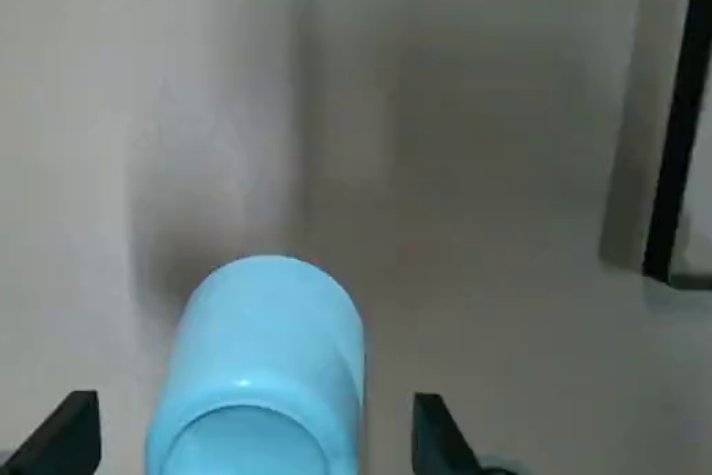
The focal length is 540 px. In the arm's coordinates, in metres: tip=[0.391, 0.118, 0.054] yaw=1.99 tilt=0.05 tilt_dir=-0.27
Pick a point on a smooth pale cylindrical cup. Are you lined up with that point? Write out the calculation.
Smooth pale cylindrical cup: pixel (253, 435)
Going straight down, the gripper lands at: (260, 402)
Error right in the image ≈ 0.001 m
Error up in the image ≈ 0.007 m (measured parallel to the ground, though from here the point appears below the landing spot)
Image right, in the arm's axes = (cos(yaw), sin(yaw)) = (cos(1.99), sin(1.99)) = (-0.407, 0.913)
Image up, in the arm's axes = (-sin(yaw), cos(yaw)) = (-0.913, -0.407)
Move = error right * image right + error up * image up = 0.001 * (-0.407, 0.913) + 0.007 * (-0.913, -0.407) = (-0.007, -0.002) m
New position = tip + move = (0.391, 0.118) + (-0.007, -0.002) = (0.384, 0.116) m
Length of the move = sqrt((-0.007)^2 + (-0.002)^2) = 0.007 m
Lined up (within 0.02 m)? 0.007 < 0.02, so yes
